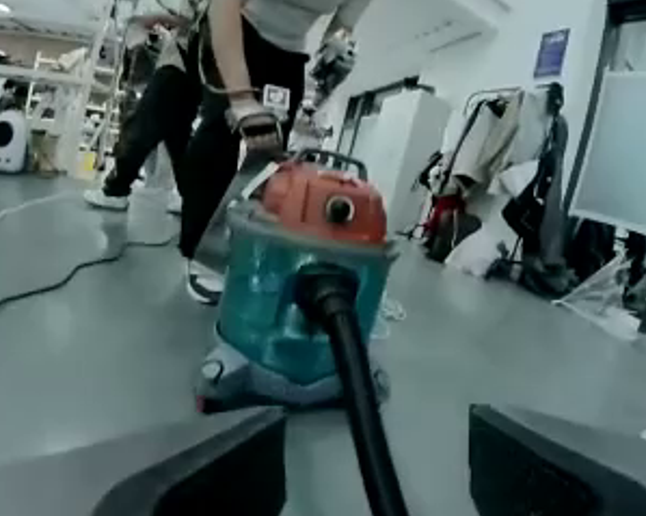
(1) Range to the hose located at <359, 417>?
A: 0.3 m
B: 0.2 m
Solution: A: 0.3 m
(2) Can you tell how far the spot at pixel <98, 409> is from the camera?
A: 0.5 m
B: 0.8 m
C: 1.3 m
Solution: A: 0.5 m
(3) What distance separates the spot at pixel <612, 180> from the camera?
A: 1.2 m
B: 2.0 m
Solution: B: 2.0 m
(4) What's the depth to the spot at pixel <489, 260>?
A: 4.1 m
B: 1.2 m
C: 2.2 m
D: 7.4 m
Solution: C: 2.2 m
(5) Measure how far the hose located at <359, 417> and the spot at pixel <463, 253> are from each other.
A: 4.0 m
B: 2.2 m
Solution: B: 2.2 m
